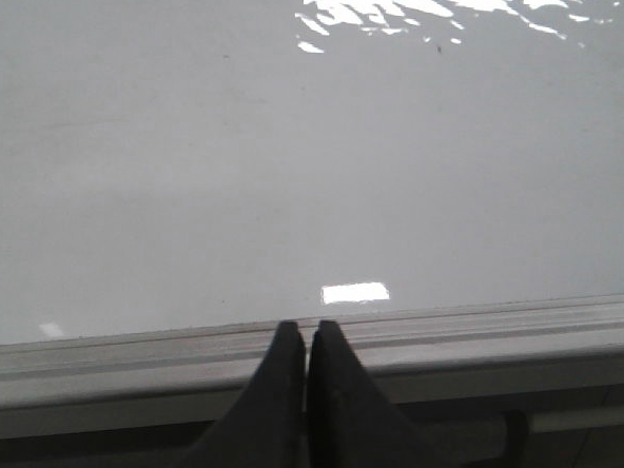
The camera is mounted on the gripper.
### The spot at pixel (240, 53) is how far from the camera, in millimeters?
About 188 mm from the camera.

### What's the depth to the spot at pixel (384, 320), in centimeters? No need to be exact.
Maybe 18 cm.

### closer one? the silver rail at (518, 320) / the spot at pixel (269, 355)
The spot at pixel (269, 355) is in front.

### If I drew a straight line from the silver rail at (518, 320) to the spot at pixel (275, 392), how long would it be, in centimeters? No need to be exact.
approx 13 cm

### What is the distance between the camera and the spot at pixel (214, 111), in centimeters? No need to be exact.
Around 19 cm.

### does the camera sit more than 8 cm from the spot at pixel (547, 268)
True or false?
true

